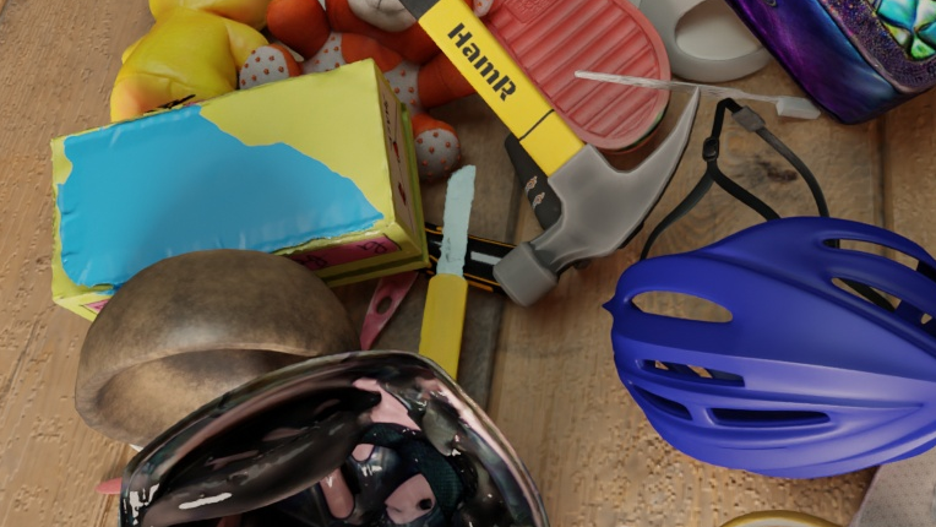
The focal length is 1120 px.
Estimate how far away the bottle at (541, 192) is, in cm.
76.5
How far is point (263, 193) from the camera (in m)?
0.673
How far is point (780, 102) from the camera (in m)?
0.740
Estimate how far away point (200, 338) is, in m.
0.630
